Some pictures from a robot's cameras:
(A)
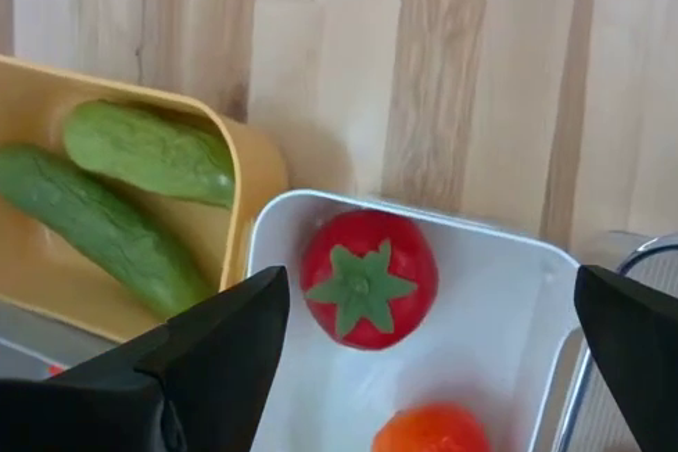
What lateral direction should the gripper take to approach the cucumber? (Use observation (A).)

Left.

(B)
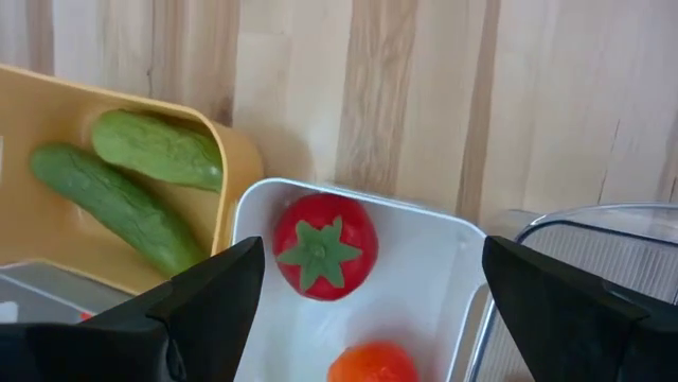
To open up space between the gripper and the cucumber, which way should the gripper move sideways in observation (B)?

Right.

